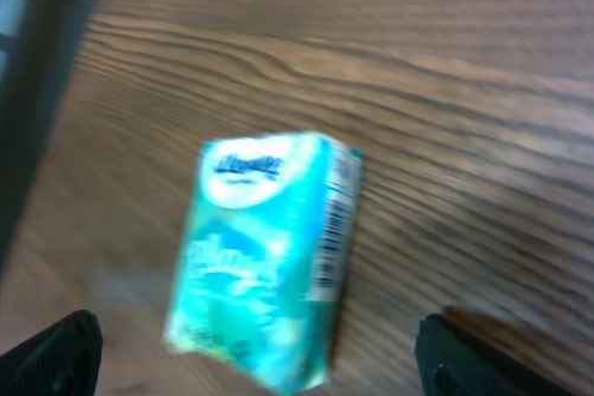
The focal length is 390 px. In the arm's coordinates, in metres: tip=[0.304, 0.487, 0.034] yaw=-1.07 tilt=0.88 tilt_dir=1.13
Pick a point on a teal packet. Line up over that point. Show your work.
Teal packet: at (263, 247)
Going straight down, the gripper lands at: (286, 328)
Offset right in the image ≈ -0.005 m
Offset up in the image ≈ 0.021 m
Image right, in the arm's axes = (cos(yaw), sin(yaw)) = (cos(-1.07), sin(-1.07)) = (0.480, -0.877)
Image up, in the arm's axes = (-sin(yaw), cos(yaw)) = (0.877, 0.480)
Move = offset right * image right + offset up * image up = -0.005 * (0.480, -0.877) + 0.021 * (0.877, 0.480) = (0.016, 0.014) m
Target = tip + move = (0.304, 0.487) + (0.016, 0.014) = (0.320, 0.501) m
Length of the move = sqrt(0.016^2 + 0.014^2) = 0.021 m
Lined up before the move (within 0.02 m)? 0.021 >= 0.02, so no
